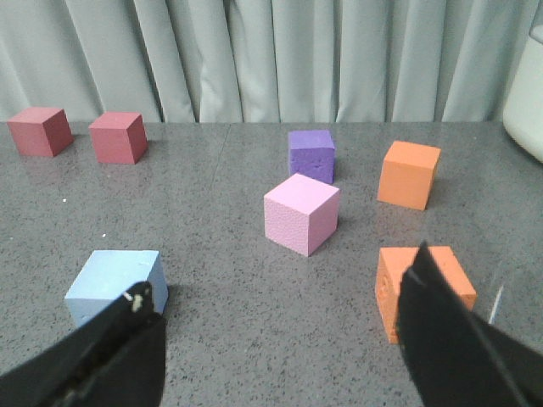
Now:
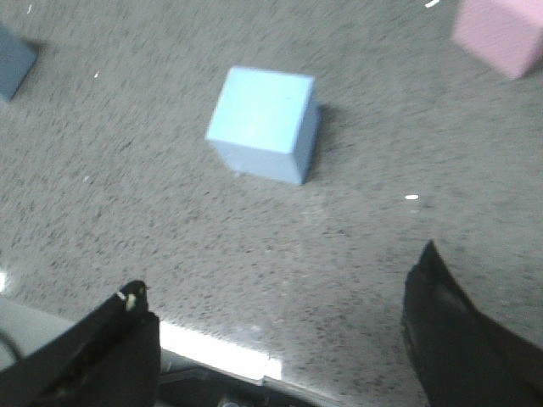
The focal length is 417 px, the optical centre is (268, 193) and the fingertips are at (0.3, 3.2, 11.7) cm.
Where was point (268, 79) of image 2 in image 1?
[124, 254]
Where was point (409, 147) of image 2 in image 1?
[239, 305]
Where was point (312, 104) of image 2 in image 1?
[159, 270]
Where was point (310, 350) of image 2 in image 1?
out of view
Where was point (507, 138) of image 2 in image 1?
[308, 291]
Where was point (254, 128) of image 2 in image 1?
[106, 286]
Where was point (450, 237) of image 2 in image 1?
[274, 365]
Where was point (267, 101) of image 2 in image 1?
[122, 268]
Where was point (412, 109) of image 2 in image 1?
[241, 281]
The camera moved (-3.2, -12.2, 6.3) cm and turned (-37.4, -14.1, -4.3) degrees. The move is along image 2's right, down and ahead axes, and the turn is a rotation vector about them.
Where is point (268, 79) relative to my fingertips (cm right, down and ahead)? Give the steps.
In image 1: (124, 254)
Lens distortion: small
Without the rotation = (124, 254) rotated by (37.4, 14.1, 4.3) degrees = (230, -44)
Parallax in y = -44 − 79 = -123 px
Pixels from centre = -44 − 193 = -237 px
Depth = (focal length × move down − pixels from centre × move ahead) ÷ parallax = (417 × (-12.2) − (-237) × 6.3) ÷ (-123) = (-5087.4 − (-1493.1)) ÷ (-123) = -3594.3 ÷ (-123) = 29.2 cm
Right of the camera = (x − centre x) × depth ÷ focal length = (268 − 268) × 29.2 ÷ 417 = 0.0 cm
Down from the camera = (y − centre y) × depth ÷ focal length = (79 − 193) × 29.2 ÷ 417 = -8.0 cm
Offset = (right, down, depth) − fingertips = (0.0, -8.0, 29.2) − (0.3, 3.2, 11.7) = (-0.3, -11.2, 17.5) cm
Is that point where the fingertips would close? no
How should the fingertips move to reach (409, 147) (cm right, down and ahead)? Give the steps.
In image 1: (239, 305)
Lens distortion: small
Without the rotation = (239, 305) rotated by (37.4, 14.1, 4.3) degrees = (350, 21)
Parallax in y = 21 − 147 = -126 px
Pixels from centre = 21 − 193 = -172 px
Depth = (focal length × move down − pixels from centre × move ahead) ÷ parallax = (417 × (-12.2) − (-172) × 6.3) ÷ (-126) = (-5087.4 − (-1083.6)) ÷ (-126) = -4003.8 ÷ (-126) = 31.8 cm
Right of the camera = (x − centre x) × depth ÷ focal length = (409 − 268) × 31.8 ÷ 417 = 10.8 cm
Down from the camera = (y − centre y) × depth ÷ focal length = (147 − 193) × 31.8 ÷ 417 = -3.5 cm
Offset = (right, down, depth) − fingertips = (10.8, -3.5, 31.8) − (0.3, 3.2, 11.7) = (10.5, -6.7, 20.1) cm
Is that point where the fingertips would close? no
